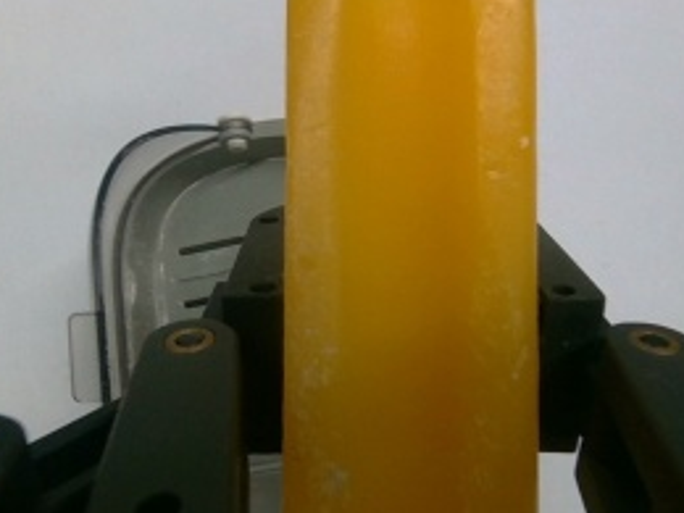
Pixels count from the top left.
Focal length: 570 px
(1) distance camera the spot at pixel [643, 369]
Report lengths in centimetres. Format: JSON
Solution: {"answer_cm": 7.0}
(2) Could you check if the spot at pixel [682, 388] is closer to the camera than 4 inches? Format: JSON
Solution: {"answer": true}
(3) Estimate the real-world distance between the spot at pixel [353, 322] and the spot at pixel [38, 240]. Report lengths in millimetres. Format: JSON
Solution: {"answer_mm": 163}
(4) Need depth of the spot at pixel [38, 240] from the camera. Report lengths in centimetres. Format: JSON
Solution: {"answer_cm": 19.6}
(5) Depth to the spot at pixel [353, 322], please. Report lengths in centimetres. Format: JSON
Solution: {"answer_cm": 7.2}
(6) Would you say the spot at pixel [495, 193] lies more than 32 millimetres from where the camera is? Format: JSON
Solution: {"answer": true}
